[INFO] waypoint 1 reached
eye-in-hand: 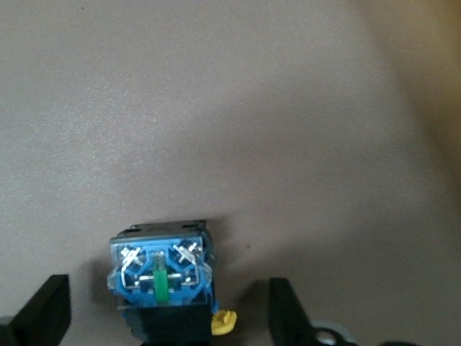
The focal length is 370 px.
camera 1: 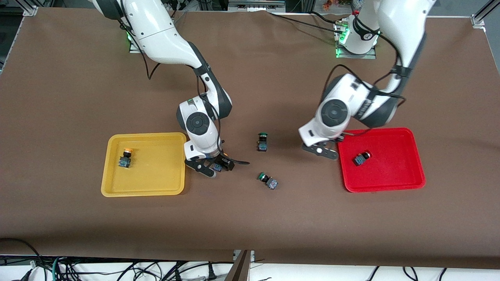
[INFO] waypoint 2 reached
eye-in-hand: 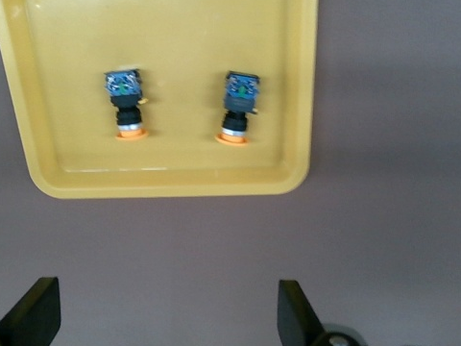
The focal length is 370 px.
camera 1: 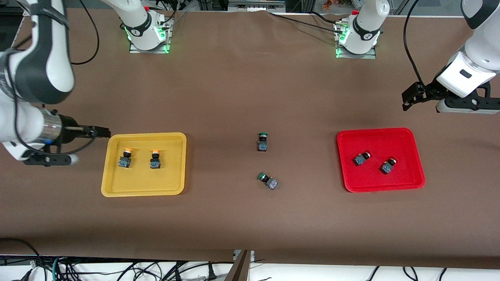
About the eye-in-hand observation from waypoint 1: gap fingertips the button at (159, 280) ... 3.8 cm
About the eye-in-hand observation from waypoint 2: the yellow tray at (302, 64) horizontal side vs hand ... right
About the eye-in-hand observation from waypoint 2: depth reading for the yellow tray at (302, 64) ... 39.4 cm
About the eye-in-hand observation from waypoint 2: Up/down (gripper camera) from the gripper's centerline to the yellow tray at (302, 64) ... up
